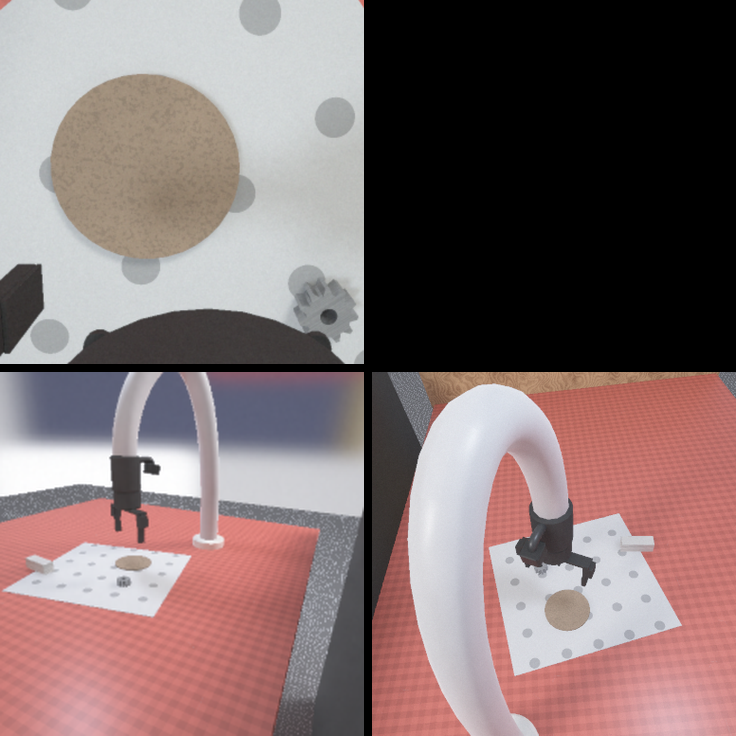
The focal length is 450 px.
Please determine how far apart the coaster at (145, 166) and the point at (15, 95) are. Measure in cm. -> 6.7cm
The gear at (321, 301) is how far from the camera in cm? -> 21.1cm
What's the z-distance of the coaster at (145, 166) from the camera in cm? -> 20.9cm
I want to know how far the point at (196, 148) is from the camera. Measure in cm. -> 20.7cm
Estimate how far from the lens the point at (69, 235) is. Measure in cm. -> 22.2cm
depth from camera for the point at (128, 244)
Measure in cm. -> 21.8cm
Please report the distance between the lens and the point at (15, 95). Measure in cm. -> 20.8cm
